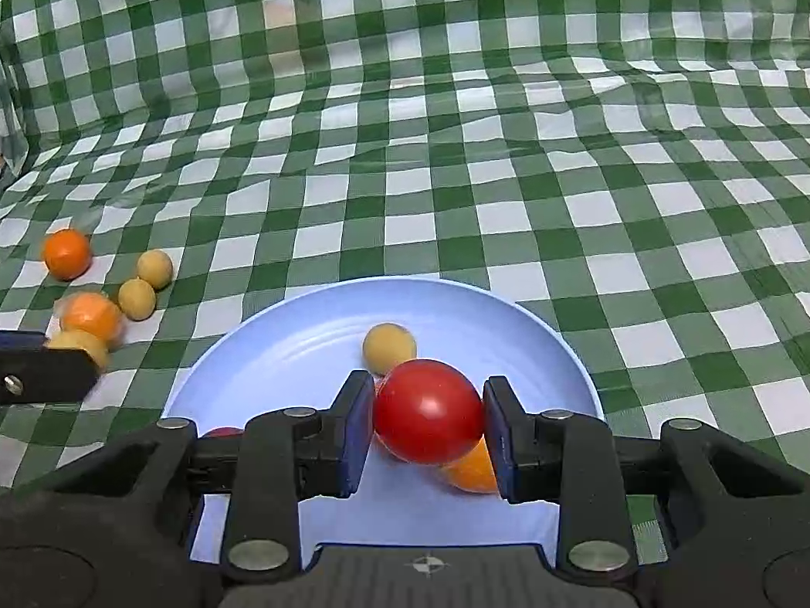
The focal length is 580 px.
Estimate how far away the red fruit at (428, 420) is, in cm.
13.8
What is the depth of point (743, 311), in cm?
29.9
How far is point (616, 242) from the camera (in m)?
0.358
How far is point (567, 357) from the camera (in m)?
0.259
